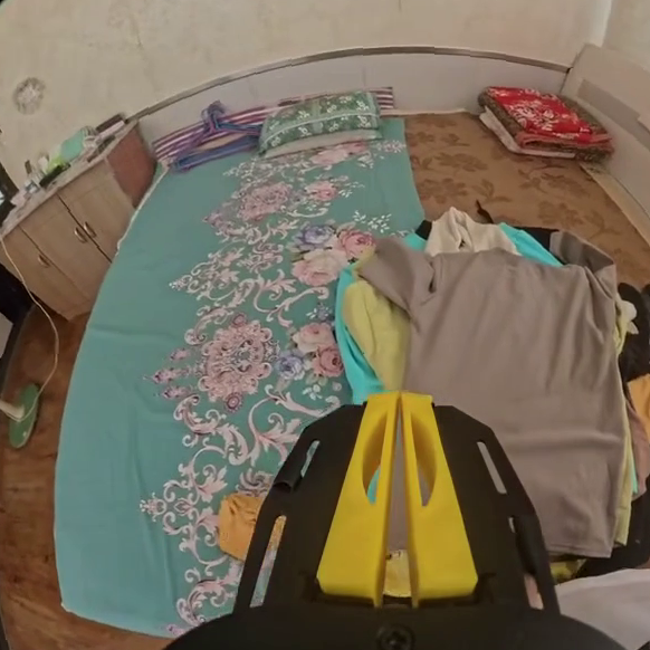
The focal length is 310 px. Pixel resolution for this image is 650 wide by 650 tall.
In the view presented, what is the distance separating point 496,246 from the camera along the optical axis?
0.686 meters

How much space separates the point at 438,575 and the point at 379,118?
1557 millimetres

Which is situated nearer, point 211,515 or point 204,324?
point 211,515

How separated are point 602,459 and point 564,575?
0.707ft

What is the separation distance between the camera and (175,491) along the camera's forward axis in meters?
0.597

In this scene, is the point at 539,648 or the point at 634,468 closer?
the point at 539,648

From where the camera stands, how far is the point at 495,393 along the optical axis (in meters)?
0.467

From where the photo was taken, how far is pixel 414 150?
3.951 feet

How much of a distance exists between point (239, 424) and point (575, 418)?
663mm

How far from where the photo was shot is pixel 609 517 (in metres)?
0.293

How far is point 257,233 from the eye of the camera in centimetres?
101.7

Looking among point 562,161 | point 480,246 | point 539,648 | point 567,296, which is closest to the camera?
point 539,648

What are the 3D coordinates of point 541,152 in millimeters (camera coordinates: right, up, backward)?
(855, 814, -1068)

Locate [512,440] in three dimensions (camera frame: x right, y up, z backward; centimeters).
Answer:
(29.2, -17.6, -41.1)

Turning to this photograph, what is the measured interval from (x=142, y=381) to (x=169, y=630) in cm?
59.9

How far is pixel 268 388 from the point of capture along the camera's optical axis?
68.3 centimetres

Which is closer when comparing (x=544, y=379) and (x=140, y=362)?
(x=544, y=379)

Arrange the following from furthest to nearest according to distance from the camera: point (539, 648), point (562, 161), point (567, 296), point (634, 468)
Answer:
point (562, 161)
point (567, 296)
point (634, 468)
point (539, 648)

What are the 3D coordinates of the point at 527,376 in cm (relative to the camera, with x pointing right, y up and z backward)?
(35.2, -7.9, -46.8)

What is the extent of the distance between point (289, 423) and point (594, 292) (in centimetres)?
71.4

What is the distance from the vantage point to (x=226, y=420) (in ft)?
2.174

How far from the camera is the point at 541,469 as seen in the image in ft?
1.221

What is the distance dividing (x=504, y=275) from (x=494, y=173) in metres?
0.688
